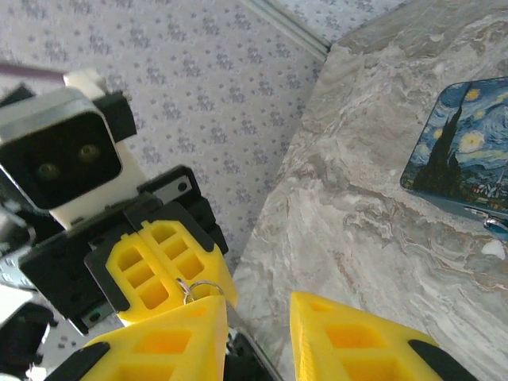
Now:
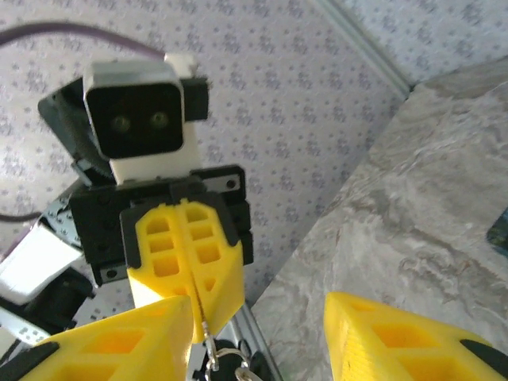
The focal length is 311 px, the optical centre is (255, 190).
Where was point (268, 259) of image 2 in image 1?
[231, 243]
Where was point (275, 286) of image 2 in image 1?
[242, 267]
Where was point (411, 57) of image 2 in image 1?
[320, 19]
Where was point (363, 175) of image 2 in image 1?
[300, 143]
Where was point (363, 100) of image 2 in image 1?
[285, 69]
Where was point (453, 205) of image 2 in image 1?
[378, 155]
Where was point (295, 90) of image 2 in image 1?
[217, 73]
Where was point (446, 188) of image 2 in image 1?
[370, 141]
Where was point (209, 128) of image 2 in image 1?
[139, 130]
